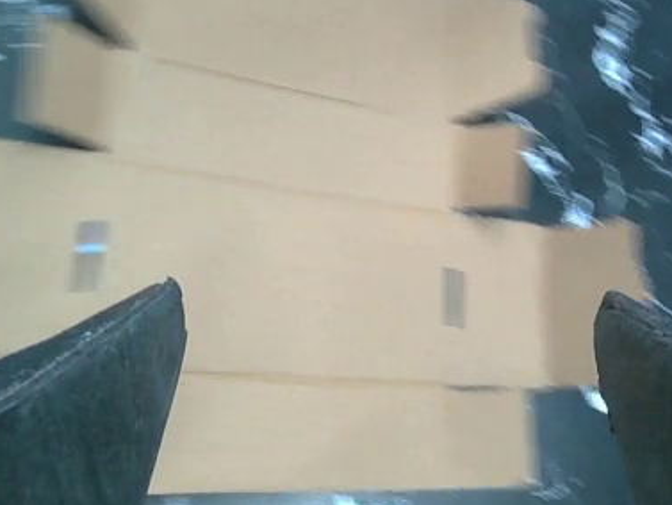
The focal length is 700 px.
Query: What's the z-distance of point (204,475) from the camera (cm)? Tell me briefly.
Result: Point (204,475) sits 31.0 cm from the camera.
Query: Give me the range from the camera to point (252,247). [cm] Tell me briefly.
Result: Seen from the camera, point (252,247) lies at a depth of 33.5 cm.
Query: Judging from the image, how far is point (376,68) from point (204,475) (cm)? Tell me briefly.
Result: distance from point (376,68) to point (204,475) is roughly 21.9 cm
